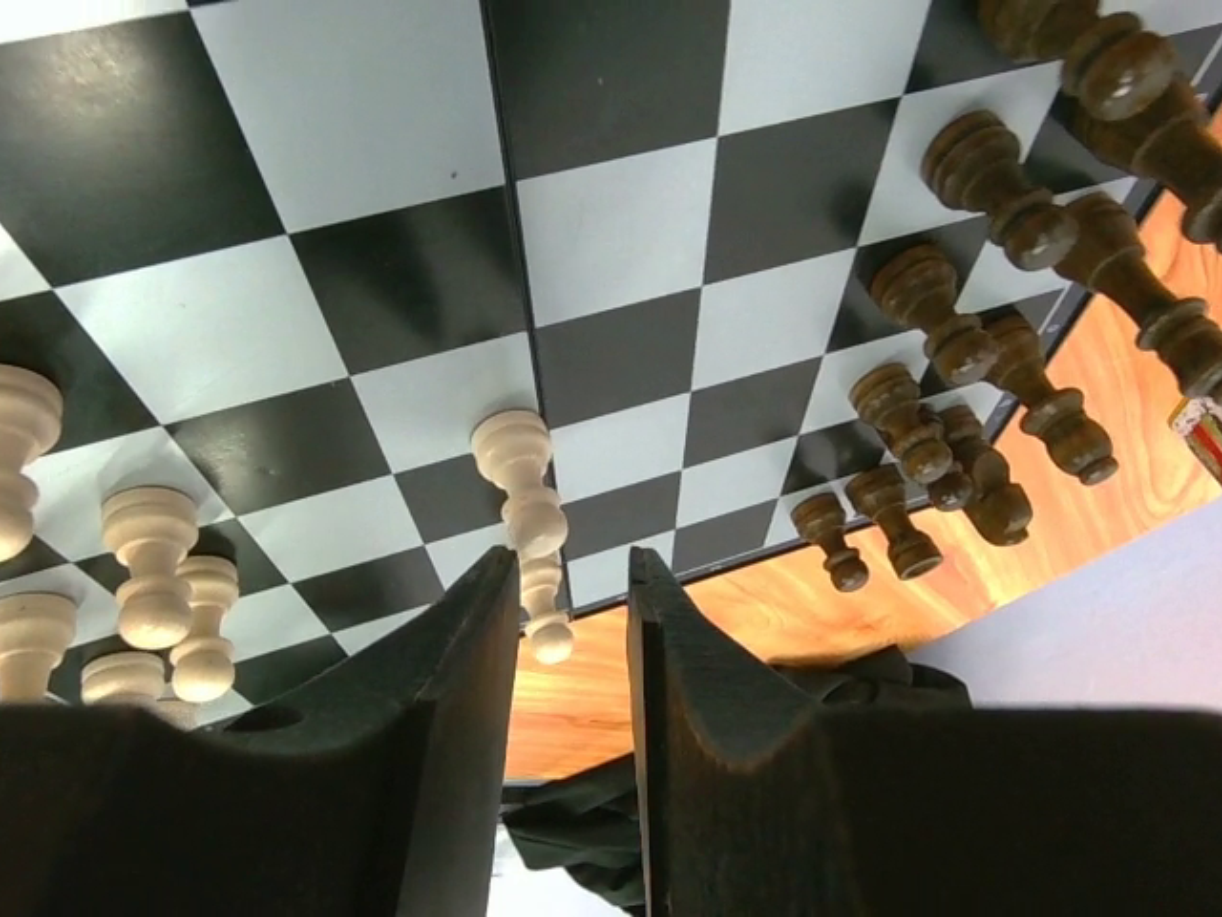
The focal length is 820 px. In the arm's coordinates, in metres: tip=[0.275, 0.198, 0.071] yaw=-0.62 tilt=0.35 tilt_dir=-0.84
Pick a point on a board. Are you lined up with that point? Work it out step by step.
Board: pixel (335, 228)
Going straight down, the gripper lands at: (545, 488)
Offset right in the image ≈ -0.023 m
Offset up in the image ≈ 0.057 m
Image right, in the arm's axes = (cos(yaw), sin(yaw)) = (cos(-0.62), sin(-0.62)) = (0.814, -0.581)
Image up, in the arm's axes = (-sin(yaw), cos(yaw)) = (0.581, 0.814)
Move = offset right × image right + offset up × image up = -0.023 × (0.814, -0.581) + 0.057 × (0.581, 0.814) = (0.014, 0.060) m
New position = tip + move = (0.275, 0.198) + (0.014, 0.060) = (0.289, 0.258) m
Distance to move = √(0.014² + 0.060²) = 0.062 m
Lined up (within 0.02 m)? 0.062 ≥ 0.02, so no
